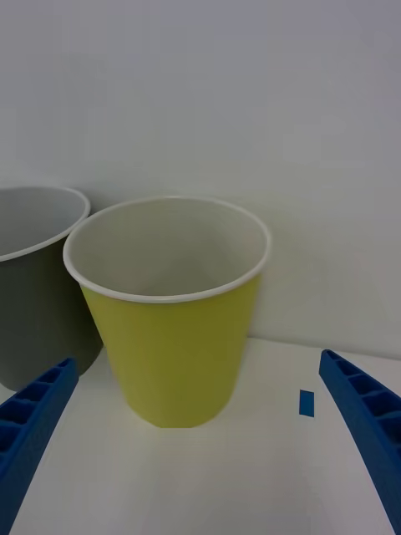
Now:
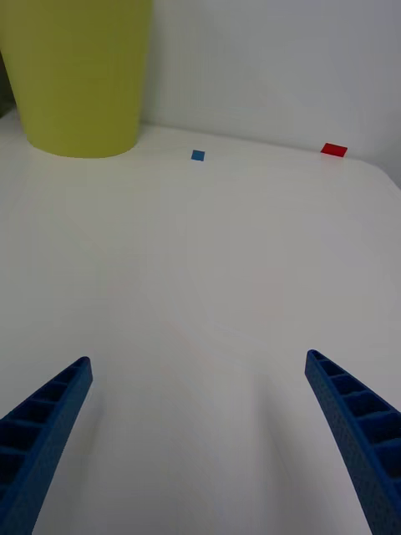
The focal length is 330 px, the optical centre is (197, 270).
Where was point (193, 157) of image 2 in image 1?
[301, 408]
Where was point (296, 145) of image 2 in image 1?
out of view
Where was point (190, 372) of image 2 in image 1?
out of view
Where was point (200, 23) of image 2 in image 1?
[307, 257]
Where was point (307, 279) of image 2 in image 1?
out of view
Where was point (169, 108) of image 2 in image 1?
[269, 323]
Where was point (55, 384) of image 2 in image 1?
on the gripper
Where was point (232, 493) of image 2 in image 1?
out of view
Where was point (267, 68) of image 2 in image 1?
[390, 293]
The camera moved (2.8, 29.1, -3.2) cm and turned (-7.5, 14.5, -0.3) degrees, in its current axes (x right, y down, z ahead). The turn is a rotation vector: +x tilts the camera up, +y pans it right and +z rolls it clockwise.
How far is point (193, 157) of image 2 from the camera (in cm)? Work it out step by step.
Same point in image 1: (301, 408)
Lens distortion: small
With the camera's turn undone = (301, 408) rotated by (7.5, -14.5, 0.3) degrees = (211, 355)
Shift in y = 355 − 157 = 198 px
Pixels from centre = 355 − 270 = 85 px
Depth = (focal length × move down − pixels from centre × move ahead) ÷ shift = (330 × 29.1 − 85 × (-3.2)) ÷ 198 = (9603 − (-272)) ÷ 198 = 9875 ÷ 198 = 49.9 cm
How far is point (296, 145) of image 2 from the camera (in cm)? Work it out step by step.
Same point in image 1: out of view, so can't triangulate
Depth by eye ≈ 59.5 cm
